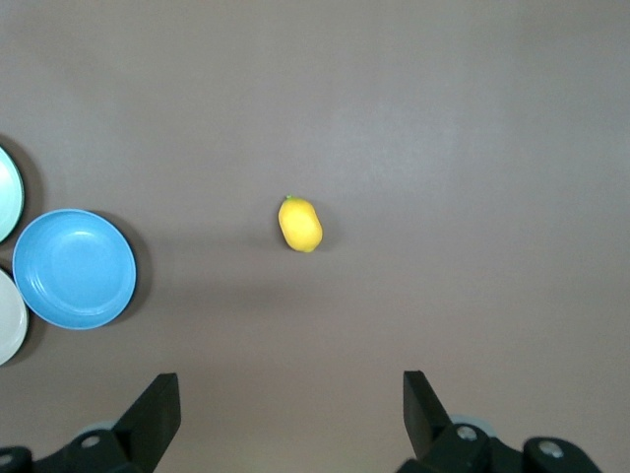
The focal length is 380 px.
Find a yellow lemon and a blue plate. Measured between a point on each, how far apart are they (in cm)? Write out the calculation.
Yellow lemon: pixel (300, 226), depth ≈ 58.0 cm
Blue plate: pixel (73, 258), depth ≈ 63.2 cm
Difference in the image plane ≈ 38.6 cm
Depth difference = 63.2 − 58.0 = 5.2 cm
Straight-line distance = √(difference in the image plane² + depth difference²) = √(38.6² + 5.2²) = 38.9 cm
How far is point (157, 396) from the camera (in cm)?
12.9
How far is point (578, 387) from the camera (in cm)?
66.5
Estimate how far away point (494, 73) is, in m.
0.60
